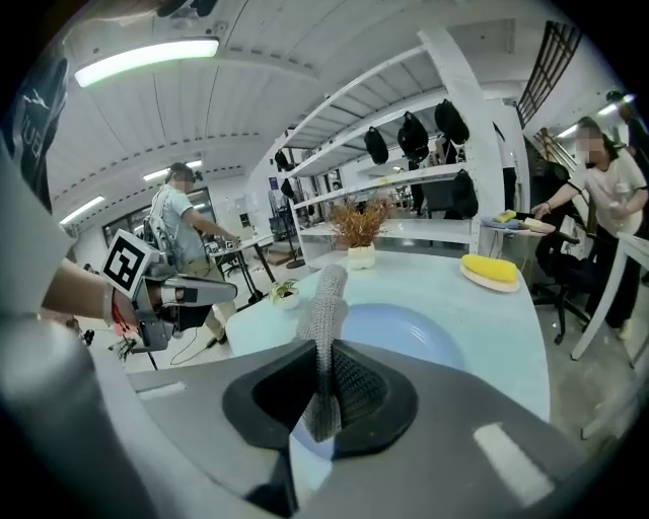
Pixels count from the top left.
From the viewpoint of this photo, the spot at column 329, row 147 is 1.2 meters away.
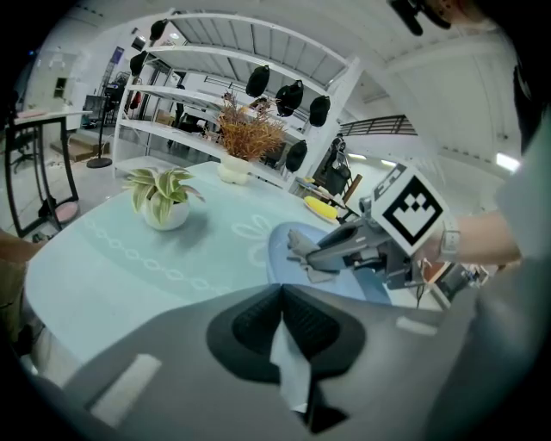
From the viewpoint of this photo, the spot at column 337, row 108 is 1.1 meters away.
